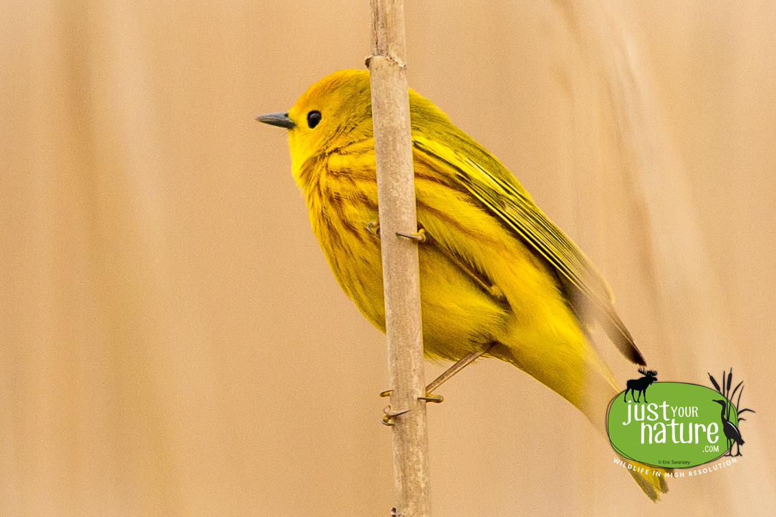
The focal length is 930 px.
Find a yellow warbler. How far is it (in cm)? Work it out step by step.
Position in the image: (460, 246)
Endpoints: (299, 103), (667, 489)
Size in the image = sqrt((667 - 299)^2 + (489 - 103)^2) = 533 px
Actual size ≈ 11.2 cm
Depth = focal length * actual size / size in the image = 930 * 11.2 / 533 = 19.5 cm
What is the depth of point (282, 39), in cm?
20.9
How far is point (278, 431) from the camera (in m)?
0.210
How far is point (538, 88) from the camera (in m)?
0.199
